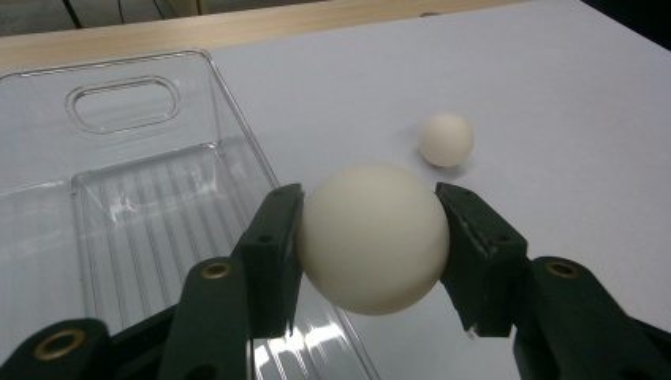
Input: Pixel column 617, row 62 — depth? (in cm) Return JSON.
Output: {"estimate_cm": 41.7}
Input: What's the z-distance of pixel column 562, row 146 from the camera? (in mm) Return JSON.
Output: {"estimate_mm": 304}
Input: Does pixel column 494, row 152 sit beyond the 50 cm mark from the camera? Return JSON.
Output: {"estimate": false}
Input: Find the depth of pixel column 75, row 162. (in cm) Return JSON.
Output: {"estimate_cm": 21.0}
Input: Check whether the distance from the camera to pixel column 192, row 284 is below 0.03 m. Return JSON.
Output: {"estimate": false}
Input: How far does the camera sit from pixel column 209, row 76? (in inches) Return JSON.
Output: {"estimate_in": 7.9}
